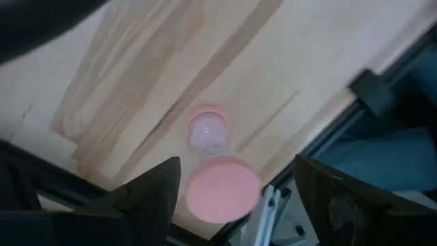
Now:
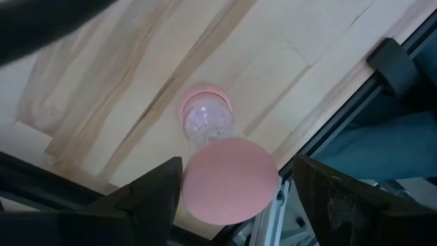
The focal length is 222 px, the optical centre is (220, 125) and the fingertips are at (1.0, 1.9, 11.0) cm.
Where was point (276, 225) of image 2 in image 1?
[266, 230]
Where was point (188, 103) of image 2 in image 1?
[193, 121]
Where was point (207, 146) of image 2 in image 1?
[206, 161]
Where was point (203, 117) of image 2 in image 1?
[204, 135]
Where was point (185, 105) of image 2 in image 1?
[191, 122]
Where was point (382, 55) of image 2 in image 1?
[363, 83]
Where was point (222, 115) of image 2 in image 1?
[220, 134]
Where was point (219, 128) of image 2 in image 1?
[216, 146]
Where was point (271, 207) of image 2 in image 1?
[262, 215]
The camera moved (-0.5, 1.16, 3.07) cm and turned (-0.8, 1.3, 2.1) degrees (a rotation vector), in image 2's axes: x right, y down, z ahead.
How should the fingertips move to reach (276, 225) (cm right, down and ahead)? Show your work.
In image 1: (266, 230)
Lens distortion: small
Without the rotation = (266, 230) rotated by (0.8, -1.3, -2.1) degrees = (264, 224)
Parallax in x = 264 - 276 = -12 px
Pixels from centre = 264 - 220 = 44 px
Depth = (focal length · move right - pixels from centre · move ahead) / parallax = (222 · (-0.5) - 44 · 3.07) / (-12) = (-111 - 135.08) / (-12) = -246.08 / (-12) = 20.5 cm
Right of the camera = (x - centre x) · depth / focal length = (276 - 220) · 20.5 / 222 = 5.2 cm
Down from the camera = (y - centre y) · depth / focal length = (225 - 125) · 20.5 / 222 = 9.2 cm
Offset = (right, down, depth) - fingertips = (5.2, 9.2, 20.5) - (1.0, 1.9, 11.0) = (4.2, 7.3, 9.5) cm
Between the fingers? no
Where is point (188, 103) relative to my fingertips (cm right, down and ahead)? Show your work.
In image 1: (193, 121)
Lens distortion: small
Without the rotation = (193, 121) rotated by (0.8, -1.3, -2.1) degrees = (188, 119)
Parallax in y = 119 - 103 = 16 px
Pixels from centre = 119 - 125 = -6 px
Depth = (focal length · move down - pixels from centre · move ahead) / parallax = (222 · 1.16 - (-6) · 3.07) / 16 = (257.52 - (-18.42)) / 16 = 275.94 / 16 = 17.2 cm
Right of the camera = (x - centre x) · depth / focal length = (188 - 220) · 17.2 / 222 = -2.5 cm
Down from the camera = (y - centre y) · depth / focal length = (103 - 125) · 17.2 / 222 = -1.7 cm
Offset = (right, down, depth) - fingertips = (-2.5, -1.7, 17.2) - (1.0, 1.9, 11.0) = (-3.5, -3.6, 6.2) cm
Between the fingers? no
